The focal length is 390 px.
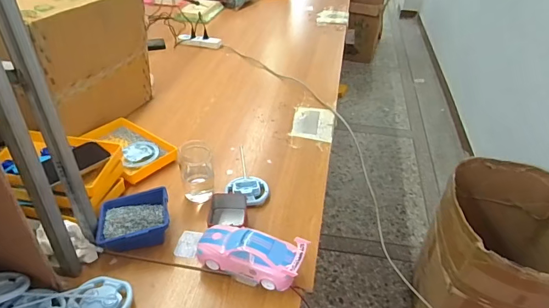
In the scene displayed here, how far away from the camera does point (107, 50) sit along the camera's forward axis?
1027 mm

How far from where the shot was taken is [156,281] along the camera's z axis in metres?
0.751

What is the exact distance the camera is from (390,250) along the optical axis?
5.485 feet

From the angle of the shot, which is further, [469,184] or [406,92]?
[406,92]

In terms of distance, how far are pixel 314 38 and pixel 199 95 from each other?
61.6cm

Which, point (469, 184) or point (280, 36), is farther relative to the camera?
point (280, 36)

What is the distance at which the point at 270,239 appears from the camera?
0.706m

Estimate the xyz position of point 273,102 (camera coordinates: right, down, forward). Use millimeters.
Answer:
(-4, -165, 1243)

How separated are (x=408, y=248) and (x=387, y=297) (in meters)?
0.250

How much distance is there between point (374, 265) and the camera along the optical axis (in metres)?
1.595

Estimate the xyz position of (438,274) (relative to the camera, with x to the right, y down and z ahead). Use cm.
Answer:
(49.3, 36.2, 117.6)

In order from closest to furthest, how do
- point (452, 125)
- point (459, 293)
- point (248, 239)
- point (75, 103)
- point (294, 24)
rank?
point (248, 239) → point (75, 103) → point (459, 293) → point (452, 125) → point (294, 24)

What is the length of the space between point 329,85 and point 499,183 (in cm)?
64.4

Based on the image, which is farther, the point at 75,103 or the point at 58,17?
the point at 75,103

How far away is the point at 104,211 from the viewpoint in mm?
819

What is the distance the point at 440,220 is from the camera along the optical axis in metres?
1.184

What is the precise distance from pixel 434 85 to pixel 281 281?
6.308 ft

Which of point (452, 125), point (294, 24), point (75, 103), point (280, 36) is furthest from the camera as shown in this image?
point (294, 24)

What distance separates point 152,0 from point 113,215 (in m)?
1.471

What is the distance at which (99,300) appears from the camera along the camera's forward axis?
0.678 metres

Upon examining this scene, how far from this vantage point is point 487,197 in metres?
1.360

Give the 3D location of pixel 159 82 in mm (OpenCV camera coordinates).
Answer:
(-396, -247, 1349)

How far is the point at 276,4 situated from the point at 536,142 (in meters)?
1.337
